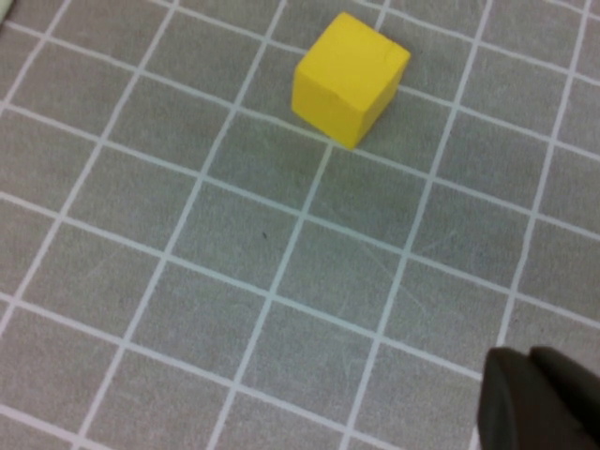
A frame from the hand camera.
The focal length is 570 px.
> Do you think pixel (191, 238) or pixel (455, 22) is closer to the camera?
Pixel (191, 238)
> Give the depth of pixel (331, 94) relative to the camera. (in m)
0.24 metres
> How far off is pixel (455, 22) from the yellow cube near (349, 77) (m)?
0.09 metres
